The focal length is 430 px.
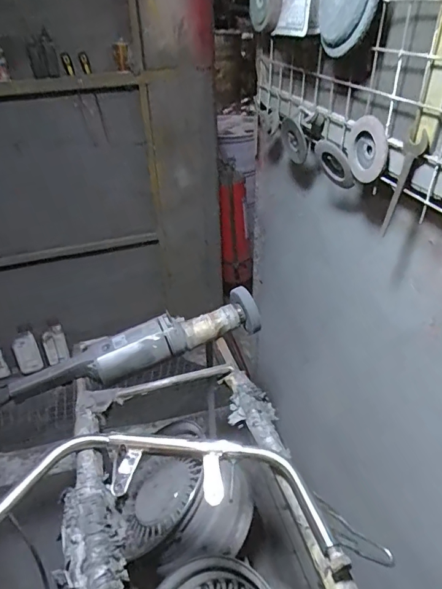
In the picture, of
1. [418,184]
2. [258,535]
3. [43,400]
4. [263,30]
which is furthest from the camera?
[43,400]

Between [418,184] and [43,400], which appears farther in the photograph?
[43,400]

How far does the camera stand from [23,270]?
1599 mm

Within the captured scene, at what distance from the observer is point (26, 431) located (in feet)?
5.309

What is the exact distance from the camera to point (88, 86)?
4.430 ft

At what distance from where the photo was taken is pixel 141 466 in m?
1.232

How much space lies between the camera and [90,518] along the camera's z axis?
2.105 ft

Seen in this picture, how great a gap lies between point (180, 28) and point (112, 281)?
3.066ft

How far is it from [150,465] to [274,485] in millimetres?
434

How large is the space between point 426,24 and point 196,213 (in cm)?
115.2

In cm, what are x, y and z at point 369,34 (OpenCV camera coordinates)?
(20.7, -36.4, 59.7)

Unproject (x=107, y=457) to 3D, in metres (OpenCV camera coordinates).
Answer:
(-0.198, 0.283, 0.741)

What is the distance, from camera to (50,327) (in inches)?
67.94

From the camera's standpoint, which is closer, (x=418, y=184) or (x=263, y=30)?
(x=418, y=184)

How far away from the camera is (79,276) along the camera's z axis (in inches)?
66.45

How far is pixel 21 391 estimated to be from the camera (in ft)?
2.728

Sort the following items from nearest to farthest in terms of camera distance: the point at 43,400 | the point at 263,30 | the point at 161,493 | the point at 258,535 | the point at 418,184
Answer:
the point at 418,184, the point at 263,30, the point at 161,493, the point at 258,535, the point at 43,400

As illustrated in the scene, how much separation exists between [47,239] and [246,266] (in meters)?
0.795

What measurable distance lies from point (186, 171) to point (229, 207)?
275 mm

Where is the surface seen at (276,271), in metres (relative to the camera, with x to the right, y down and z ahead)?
(0.162, -0.067, 1.249)

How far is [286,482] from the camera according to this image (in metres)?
0.701

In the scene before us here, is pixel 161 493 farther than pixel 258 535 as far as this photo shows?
No

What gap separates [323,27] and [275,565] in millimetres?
1359
